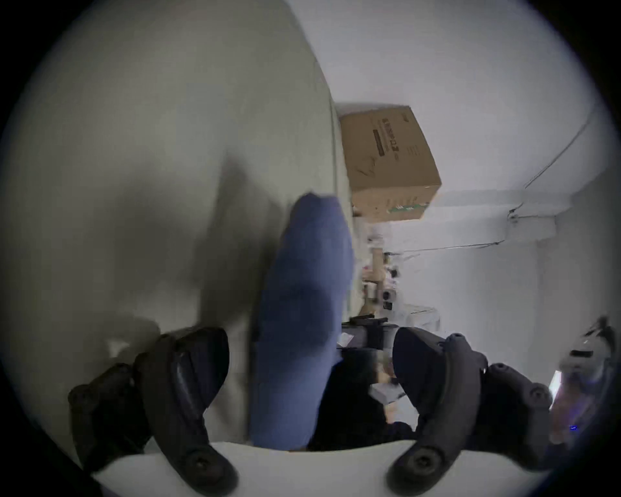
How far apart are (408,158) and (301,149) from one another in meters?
0.866

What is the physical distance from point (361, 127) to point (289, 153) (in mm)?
1030

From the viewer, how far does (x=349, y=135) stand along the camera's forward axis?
93.7cm

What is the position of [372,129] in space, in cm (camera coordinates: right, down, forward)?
(36.3, -70.9, 89.8)

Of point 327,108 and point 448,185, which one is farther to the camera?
point 448,185

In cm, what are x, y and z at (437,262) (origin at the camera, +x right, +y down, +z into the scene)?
(236.4, 23.8, 291.3)

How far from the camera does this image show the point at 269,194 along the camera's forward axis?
0.133 m

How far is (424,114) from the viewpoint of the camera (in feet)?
2.836

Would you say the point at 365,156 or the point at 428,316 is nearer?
the point at 428,316

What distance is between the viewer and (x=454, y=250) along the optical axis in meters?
2.850

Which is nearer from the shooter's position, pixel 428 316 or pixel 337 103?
pixel 428 316

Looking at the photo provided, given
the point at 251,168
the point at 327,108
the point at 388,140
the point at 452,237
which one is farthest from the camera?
the point at 452,237

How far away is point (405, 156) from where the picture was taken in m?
0.812

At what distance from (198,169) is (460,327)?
4140mm

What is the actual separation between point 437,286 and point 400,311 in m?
3.427

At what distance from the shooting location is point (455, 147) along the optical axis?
3.549ft

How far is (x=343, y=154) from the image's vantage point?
33.57 inches

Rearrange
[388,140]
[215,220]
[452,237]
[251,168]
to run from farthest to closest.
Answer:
1. [452,237]
2. [388,140]
3. [251,168]
4. [215,220]

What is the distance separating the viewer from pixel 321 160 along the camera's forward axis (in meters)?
0.310

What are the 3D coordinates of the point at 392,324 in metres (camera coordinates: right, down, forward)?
(0.123, 0.113, 0.245)

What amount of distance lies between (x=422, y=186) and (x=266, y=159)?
899 millimetres

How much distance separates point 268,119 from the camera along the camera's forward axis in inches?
5.21
